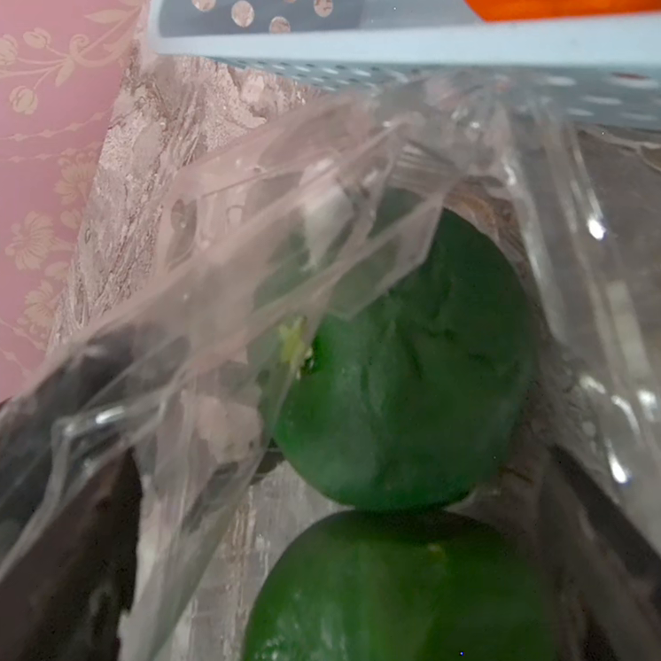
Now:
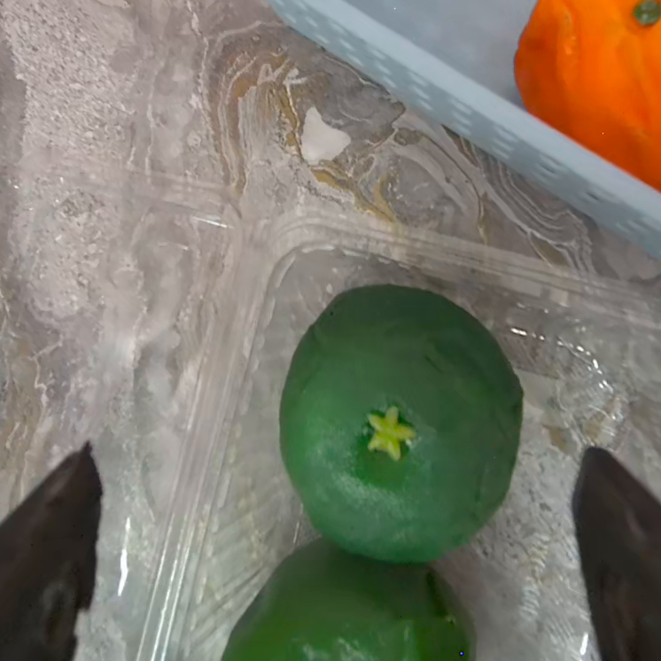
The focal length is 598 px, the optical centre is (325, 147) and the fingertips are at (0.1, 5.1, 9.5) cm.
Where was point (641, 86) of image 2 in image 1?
out of view
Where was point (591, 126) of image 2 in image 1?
out of view
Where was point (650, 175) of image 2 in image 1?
[576, 8]
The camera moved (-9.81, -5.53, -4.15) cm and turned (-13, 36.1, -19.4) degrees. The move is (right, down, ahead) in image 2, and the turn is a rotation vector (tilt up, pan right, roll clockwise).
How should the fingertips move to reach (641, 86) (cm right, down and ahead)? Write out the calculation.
Same point in image 1: out of view, so can't triangulate
Depth by eye ≈ 14.9 cm
Right of the camera = (x − centre x) × depth ÷ focal length = (641 − 325) × 14.9 ÷ 598 = 7.9 cm
Down from the camera = (y − centre y) × depth ÷ focal length = (86 − 147) × 14.9 ÷ 598 = -1.5 cm
From the fingertips = (right, down, depth) − fingertips = (7.9, -1.5, 14.9) − (0.1, 5.1, 9.5) = (7.8, -6.6, 5.4) cm
If I closed now, would that point be between the fingertips? no
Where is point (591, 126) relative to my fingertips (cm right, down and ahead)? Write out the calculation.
Same point in image 1: out of view, so can't triangulate
Depth by eye ≈ 15.5 cm
Right of the camera = (x − centre x) × depth ÷ focal length = (591 − 325) × 15.5 ÷ 598 = 6.9 cm
Down from the camera = (y − centre y) × depth ÷ focal length = (126 − 147) × 15.5 ÷ 598 = -0.5 cm
From the fingertips = (right, down, depth) − fingertips = (6.9, -0.5, 15.5) − (0.1, 5.1, 9.5) = (6.8, -5.6, 6.0) cm
If I closed now, would that point be between the fingertips? no
